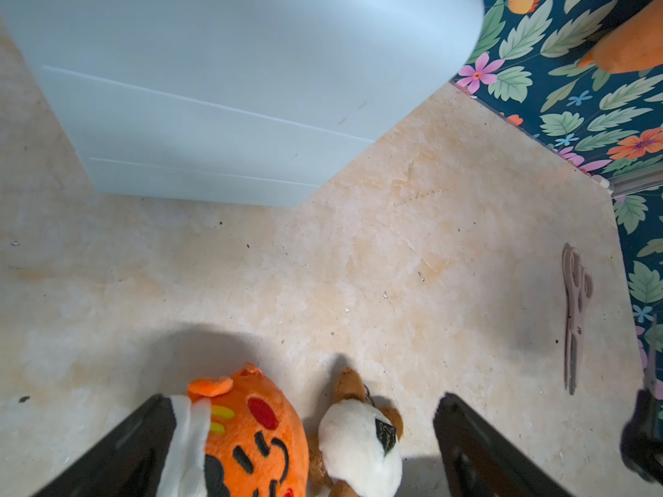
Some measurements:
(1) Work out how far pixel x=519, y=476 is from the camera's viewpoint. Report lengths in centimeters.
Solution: roughly 6.5 cm
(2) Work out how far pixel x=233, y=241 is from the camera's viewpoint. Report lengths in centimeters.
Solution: roughly 20.3 cm
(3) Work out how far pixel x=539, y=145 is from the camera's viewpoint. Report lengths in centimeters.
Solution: roughly 49.9 cm
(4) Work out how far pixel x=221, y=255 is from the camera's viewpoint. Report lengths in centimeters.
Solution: roughly 19.7 cm
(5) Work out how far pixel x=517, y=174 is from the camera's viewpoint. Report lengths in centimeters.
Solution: roughly 43.8 cm
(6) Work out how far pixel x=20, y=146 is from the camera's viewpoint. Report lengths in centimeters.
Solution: roughly 14.8 cm
